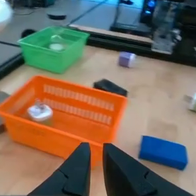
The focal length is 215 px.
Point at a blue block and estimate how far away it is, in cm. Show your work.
Position in the image: (163, 151)
Endpoints: (140, 145), (187, 159)
Size in the image = √((187 − 140)² + (159 − 145)²) = 49 px
Actual size ≈ 6.3 cm
Depth = focal length × actual size ÷ size in the image = 215 × 6.3 ÷ 49 = 27.6 cm
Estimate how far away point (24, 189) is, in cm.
24.7
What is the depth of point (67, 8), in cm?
391.2
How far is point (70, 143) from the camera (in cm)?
25.3
